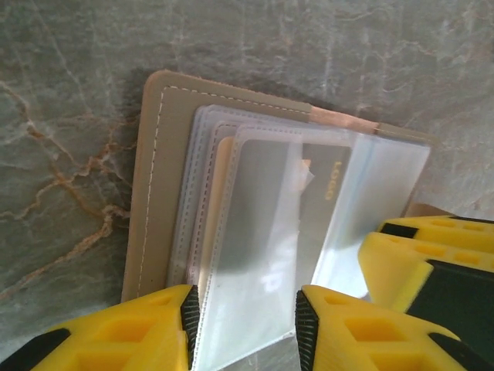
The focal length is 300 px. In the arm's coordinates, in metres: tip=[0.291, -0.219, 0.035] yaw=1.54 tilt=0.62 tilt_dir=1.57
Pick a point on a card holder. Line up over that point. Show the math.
Card holder: at (150, 201)
Spot straight below the gripper: (231, 282)
Gap right in the image ≈ -0.019 m
Gap up in the image ≈ 0.032 m
Image right, in the arm's axes = (cos(yaw), sin(yaw)) = (cos(1.54), sin(1.54)) = (0.031, 1.000)
Image up, in the arm's axes = (-sin(yaw), cos(yaw)) = (-1.000, 0.031)
Move = gap right * image right + gap up * image up = -0.019 * (0.031, 1.000) + 0.032 * (-1.000, 0.031) = (-0.033, -0.018) m
Goal = tip + move = (0.291, -0.219) + (-0.033, -0.018) = (0.258, -0.237) m
Distance to move = sqrt((-0.033)^2 + (-0.018)^2) = 0.038 m
Lined up before moving (within 0.02 m)? 0.038 >= 0.02, so no
